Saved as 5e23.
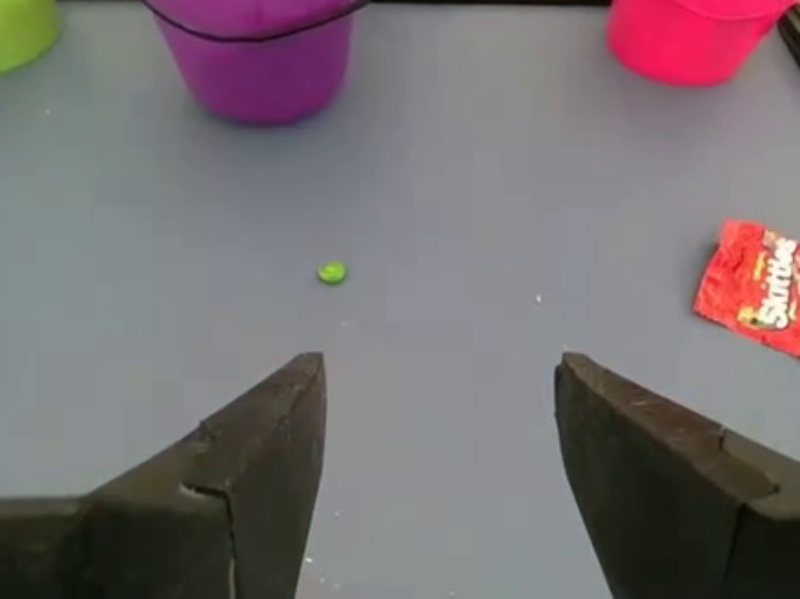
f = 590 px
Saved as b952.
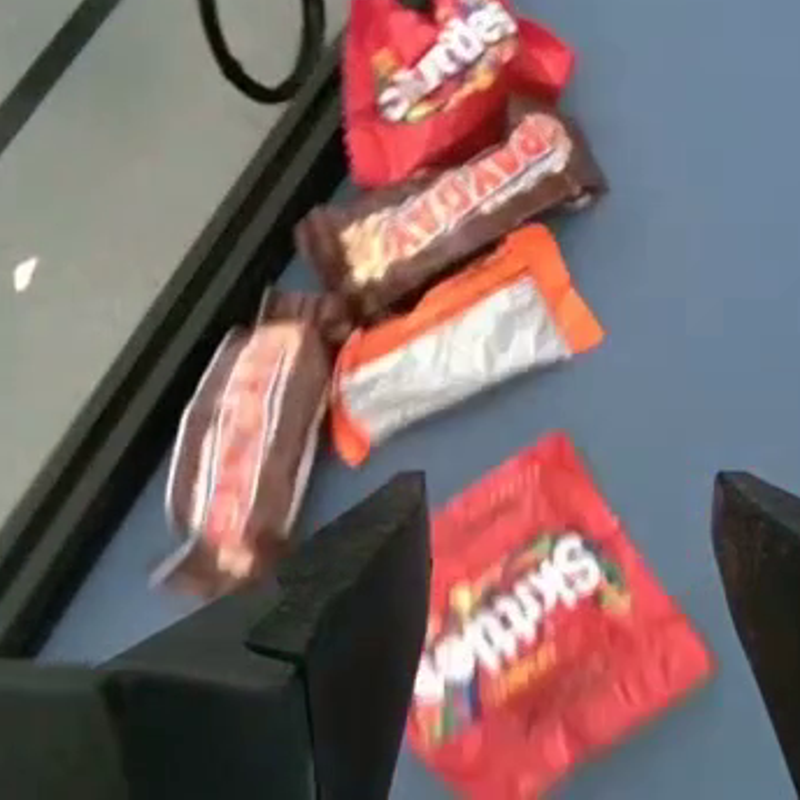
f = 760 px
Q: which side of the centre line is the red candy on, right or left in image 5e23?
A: Right
